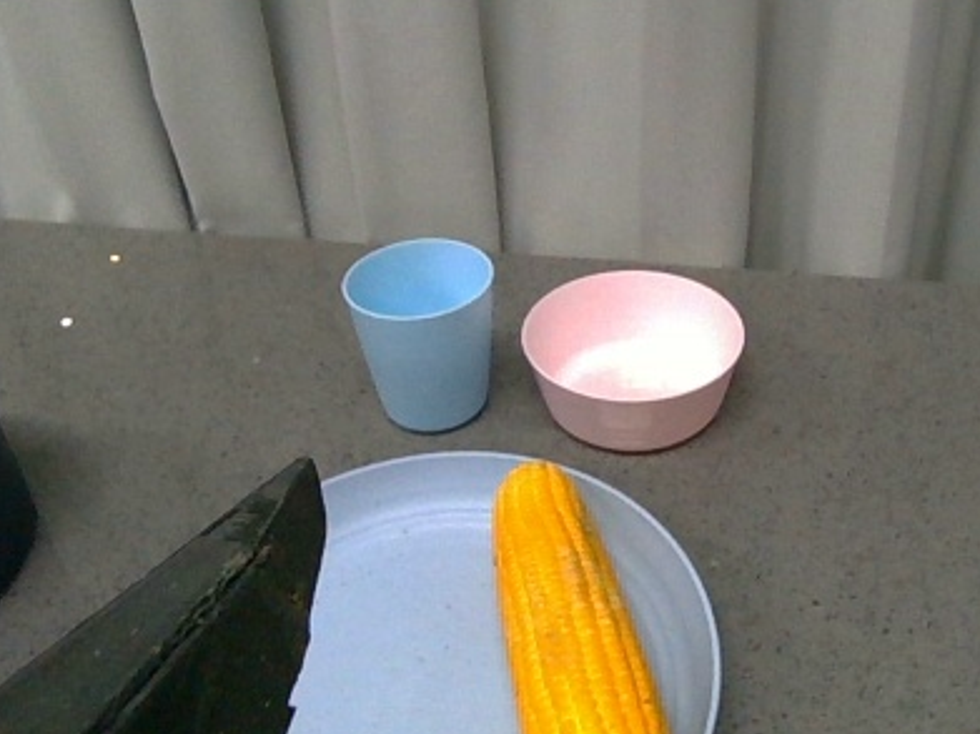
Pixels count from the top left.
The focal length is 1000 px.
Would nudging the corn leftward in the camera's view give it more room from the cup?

No

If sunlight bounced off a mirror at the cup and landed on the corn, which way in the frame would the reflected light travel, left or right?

Right

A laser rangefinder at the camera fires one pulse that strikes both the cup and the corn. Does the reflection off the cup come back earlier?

No

